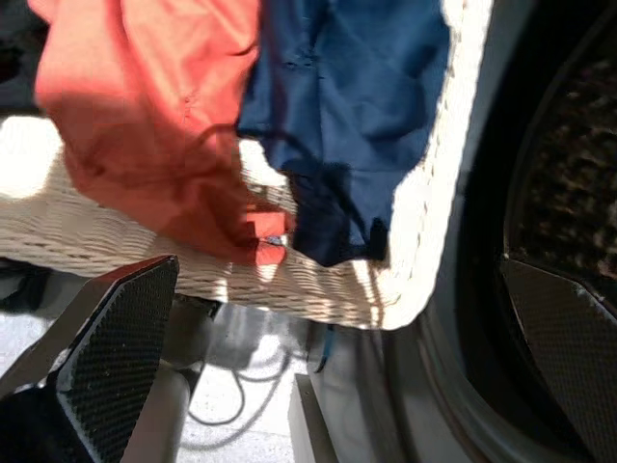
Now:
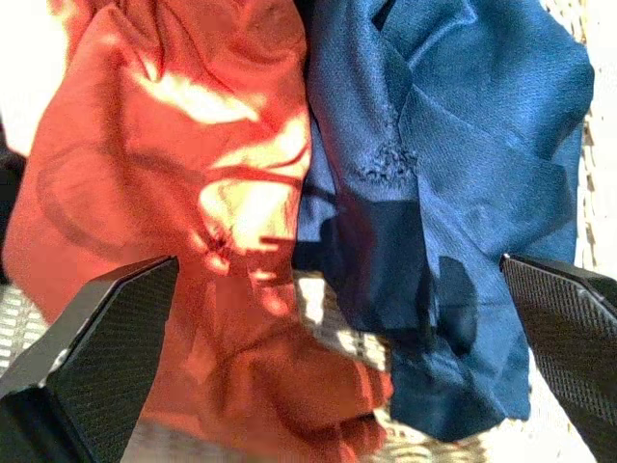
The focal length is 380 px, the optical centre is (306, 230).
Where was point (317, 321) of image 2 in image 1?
[249, 166]
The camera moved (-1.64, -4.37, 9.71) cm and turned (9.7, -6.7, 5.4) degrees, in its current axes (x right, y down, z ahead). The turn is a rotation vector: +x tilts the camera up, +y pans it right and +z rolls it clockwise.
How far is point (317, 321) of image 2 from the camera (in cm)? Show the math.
Match in image 1: (249, 166)
Lens distortion: small
Without the rotation = (249, 166) rotated by (-9.7, 6.7, -5.4) degrees = (292, 235)
Disparity in y = 235 - 321 = -86 px
Pixels from centre = 235 - 230 = 5 px
Depth = (focal length · move down - pixels from centre · move ahead) / disparity = (380 · (-4.37) - 5 · 9.71) / (-86) = (-1660.6 - 48.55) / (-86) = -1709.15 / (-86) = 19.9 cm
